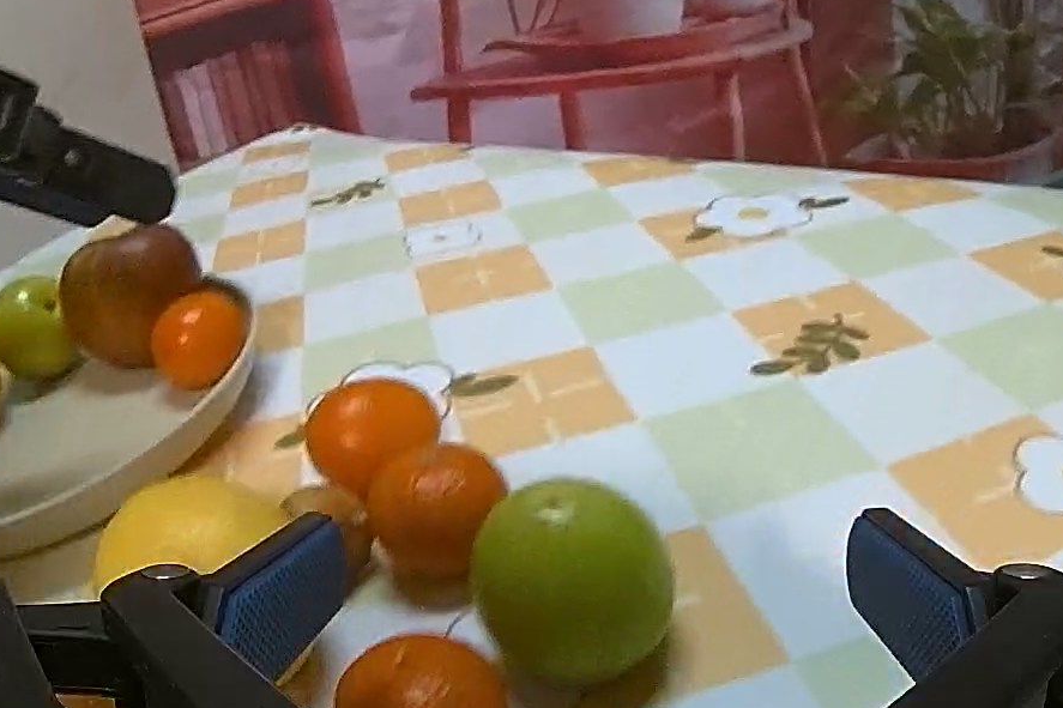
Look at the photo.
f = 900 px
How much distance separates the camera from the green apple at (568,563)? -> Somewhere near 0.18 m.
Give the 3D distance separating the green apple at (568,563) and the plate at (70,449). -> That's roughly 0.24 m.
Planning a pinch grasp on the green apple at (568,563): how wide is it? -> About 0.04 m across.
